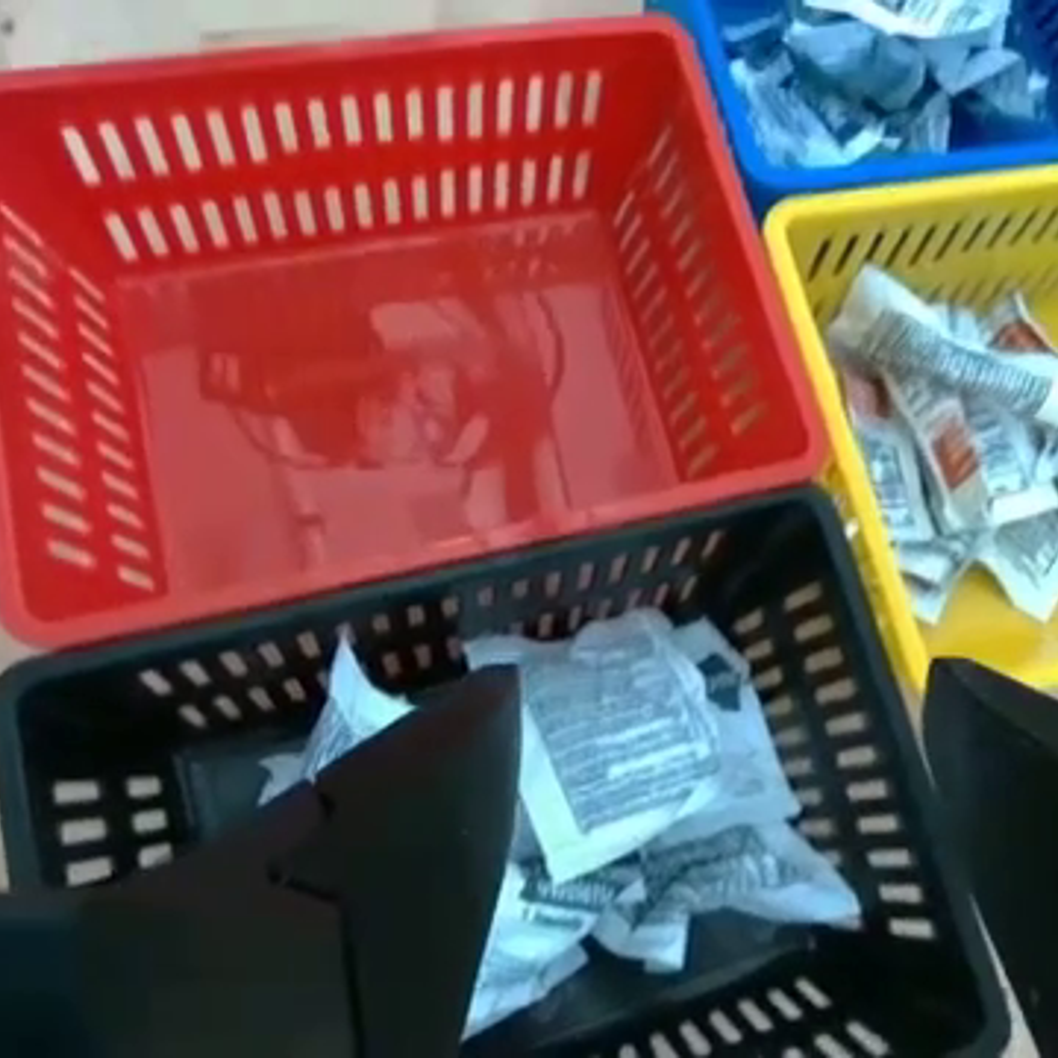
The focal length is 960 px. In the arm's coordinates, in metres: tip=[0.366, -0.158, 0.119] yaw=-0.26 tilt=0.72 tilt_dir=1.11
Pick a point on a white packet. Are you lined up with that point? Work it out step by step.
White packet: at (618, 759)
Spot straight below the gripper: (607, 771)
Offset right in the picture: about 0.002 m
Offset up in the picture: about 0.003 m
Picture right, in the arm's axes = (cos(yaw), sin(yaw)) = (cos(-0.26), sin(-0.26)) = (0.966, -0.257)
Picture up, in the arm's axes = (-sin(yaw), cos(yaw)) = (0.257, 0.966)
Move = offset right * picture right + offset up * picture up = 0.002 * (0.966, -0.257) + 0.003 * (0.257, 0.966) = (0.003, 0.002) m
New position = tip + move = (0.366, -0.158) + (0.003, 0.002) = (0.369, -0.156) m
Length of the move = sqrt(0.003^2 + 0.002^2) = 0.004 m
Lined up (within 0.02 m)? 0.004 < 0.02, so yes
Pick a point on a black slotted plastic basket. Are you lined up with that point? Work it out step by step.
Black slotted plastic basket: at (136, 724)
Spot straight below the gripper: (607, 771)
Offset right in the picture: about -0.090 m
Offset up in the picture: about 0.008 m
Picture right, in the arm's axes = (cos(yaw), sin(yaw)) = (cos(-0.26), sin(-0.26)) = (0.966, -0.257)
Picture up, in the arm's axes = (-sin(yaw), cos(yaw)) = (0.257, 0.966)
Move = offset right * picture right + offset up * picture up = -0.090 * (0.966, -0.257) + 0.008 * (0.257, 0.966) = (-0.085, 0.031) m
New position = tip + move = (0.366, -0.158) + (-0.085, 0.031) = (0.281, -0.127) m
Length of the move = sqrt((-0.085)^2 + 0.031^2) = 0.090 m
Lined up (within 0.02 m)? 0.090 >= 0.02, so no
